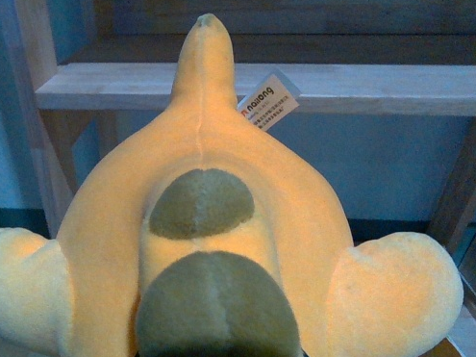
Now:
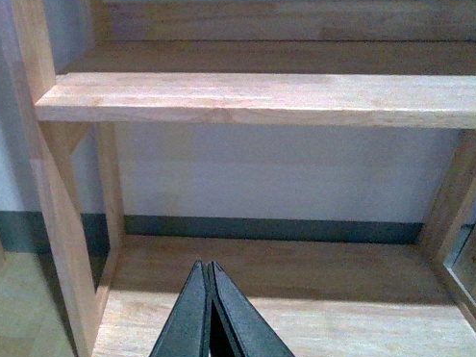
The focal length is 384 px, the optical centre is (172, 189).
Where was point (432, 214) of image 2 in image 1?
[439, 209]
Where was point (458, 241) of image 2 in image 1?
[465, 237]
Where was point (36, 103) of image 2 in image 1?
[36, 90]
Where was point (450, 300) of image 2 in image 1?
hidden
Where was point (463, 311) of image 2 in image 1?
[472, 310]
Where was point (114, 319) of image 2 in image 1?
hidden
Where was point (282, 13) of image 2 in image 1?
[286, 6]
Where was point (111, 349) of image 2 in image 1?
hidden
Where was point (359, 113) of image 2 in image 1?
[367, 100]
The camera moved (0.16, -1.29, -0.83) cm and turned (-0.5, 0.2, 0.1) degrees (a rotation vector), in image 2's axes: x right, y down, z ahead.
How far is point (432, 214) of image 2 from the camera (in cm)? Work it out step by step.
Same point in image 1: (439, 209)
Lens distortion: small
Without the rotation = (439, 209) rotated by (0.5, -0.2, -0.1) degrees = (437, 205)
Disparity in y = 205 - 214 = -9 px, too small to triangulate
Depth ~ 73.7 cm
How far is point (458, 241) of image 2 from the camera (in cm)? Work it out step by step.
Same point in image 1: (465, 237)
Lens distortion: small
Without the rotation = (465, 237) rotated by (0.5, -0.2, -0.1) degrees = (463, 233)
Disparity in y = 233 - 241 = -8 px, too small to triangulate
Depth ~ 72.8 cm
